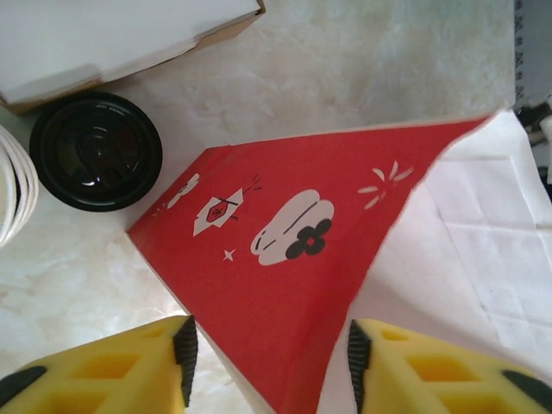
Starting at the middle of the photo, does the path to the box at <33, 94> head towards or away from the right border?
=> away from
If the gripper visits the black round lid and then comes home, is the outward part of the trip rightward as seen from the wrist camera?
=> no
